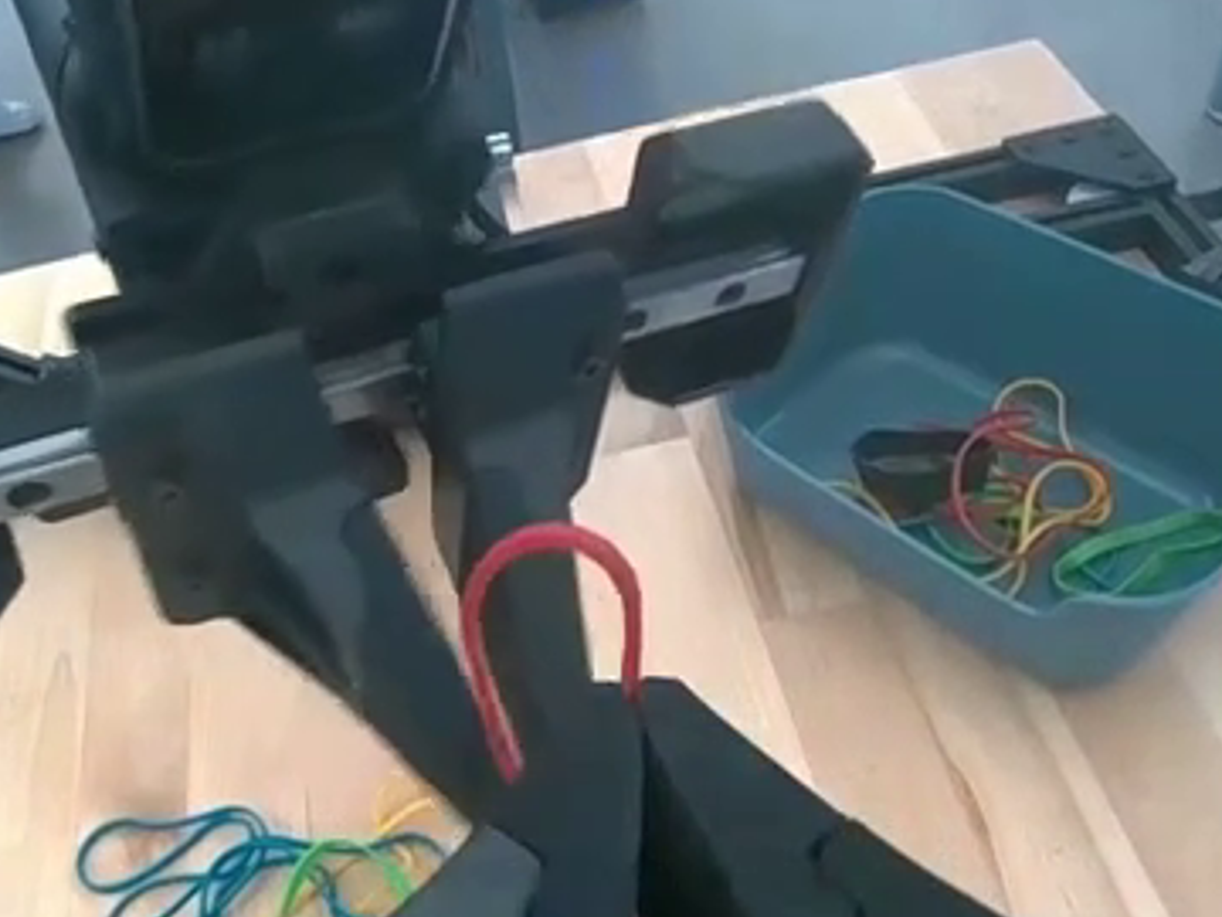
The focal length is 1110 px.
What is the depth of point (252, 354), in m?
0.150
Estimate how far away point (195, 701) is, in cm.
46.1
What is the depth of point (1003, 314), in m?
0.471
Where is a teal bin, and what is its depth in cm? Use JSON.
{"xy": [969, 303], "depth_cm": 48.0}
